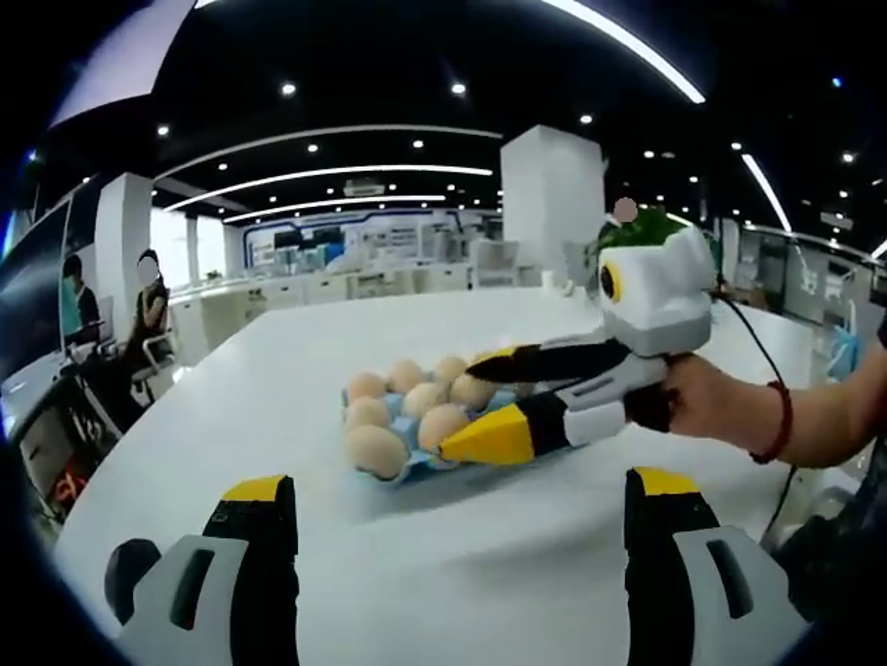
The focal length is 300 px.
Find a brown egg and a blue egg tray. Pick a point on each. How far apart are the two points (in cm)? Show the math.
Brown egg: at (408, 375), depth ≈ 29.8 cm
Blue egg tray: at (420, 458), depth ≈ 19.5 cm
Difference across the image ≈ 5.3 cm
Depth difference = 29.8 - 19.5 = 10.3 cm
Total distance = √(difference across the image² + depth difference²) = √(5.3² + 10.3²) = 11.6 cm
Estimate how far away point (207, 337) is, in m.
2.30
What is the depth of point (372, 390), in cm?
27.8
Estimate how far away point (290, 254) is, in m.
5.09
